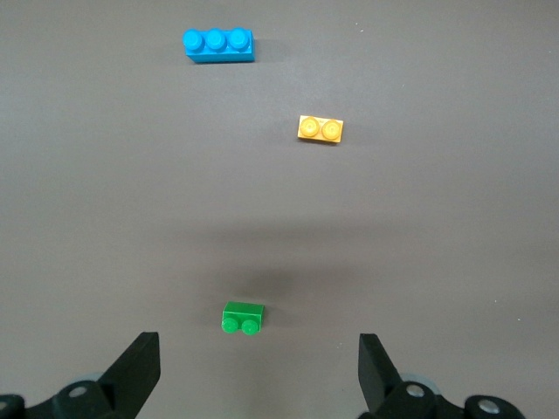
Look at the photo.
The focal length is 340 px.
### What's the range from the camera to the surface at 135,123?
Roughly 53.2cm from the viewpoint.

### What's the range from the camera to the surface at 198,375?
Roughly 61.0cm from the viewpoint.

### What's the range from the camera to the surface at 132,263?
Roughly 57.5cm from the viewpoint.

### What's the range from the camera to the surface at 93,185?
Roughly 55.3cm from the viewpoint.

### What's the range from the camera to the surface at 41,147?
Roughly 54.4cm from the viewpoint.

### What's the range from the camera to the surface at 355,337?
Roughly 58.5cm from the viewpoint.

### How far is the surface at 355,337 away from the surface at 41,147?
That's roughly 61.0cm.

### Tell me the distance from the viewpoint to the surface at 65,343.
Maybe 60.8cm.

